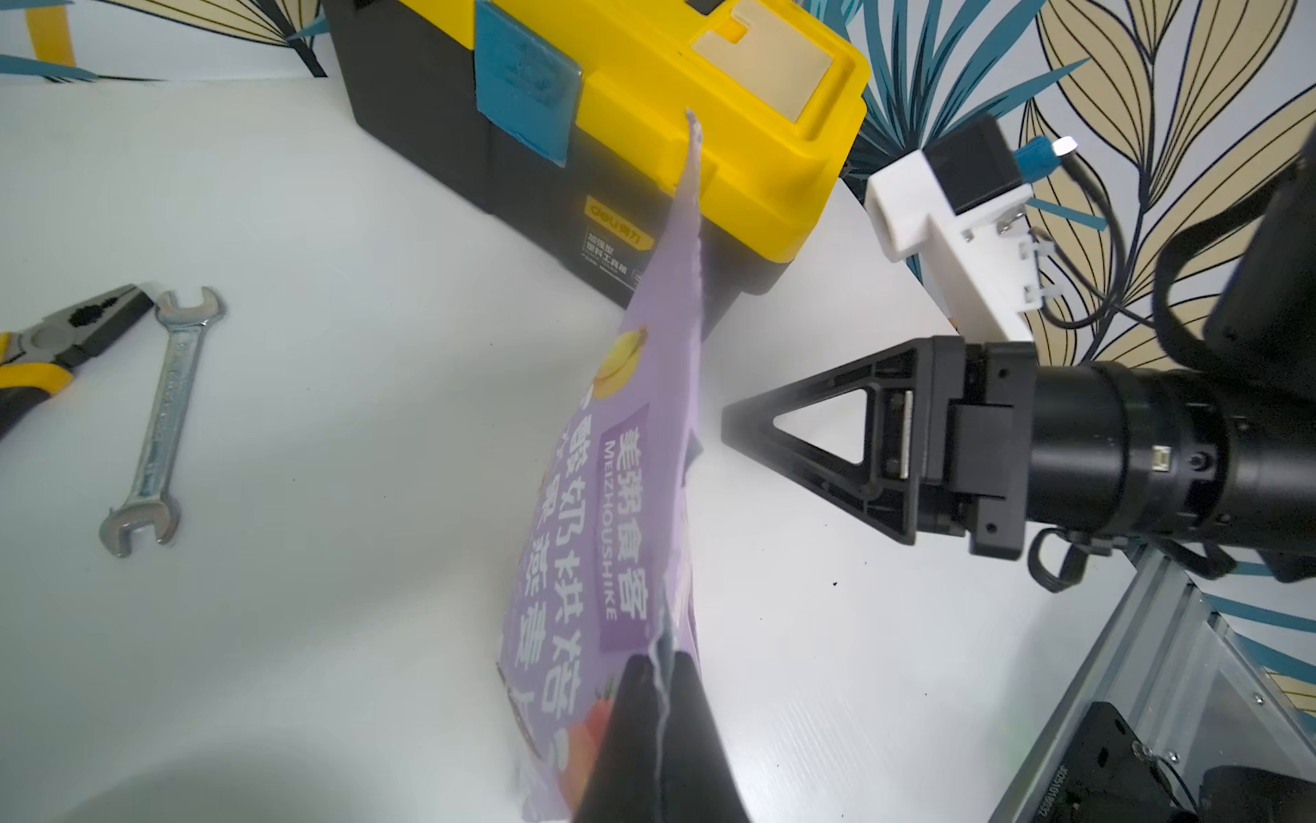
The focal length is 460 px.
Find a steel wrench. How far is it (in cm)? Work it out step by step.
Position in the image: (148, 507)
Edges: (138, 528), (194, 307)
Size in the image = sqrt((194 - 138)**2 + (528 - 307)**2) = 228 px
Physical size ~ 12.3 cm
Depth = focal length * physical size / size in the image = 460 * 12.3 / 228 = 24.8 cm
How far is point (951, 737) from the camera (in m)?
0.328
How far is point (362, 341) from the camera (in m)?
0.308
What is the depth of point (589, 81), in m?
0.245
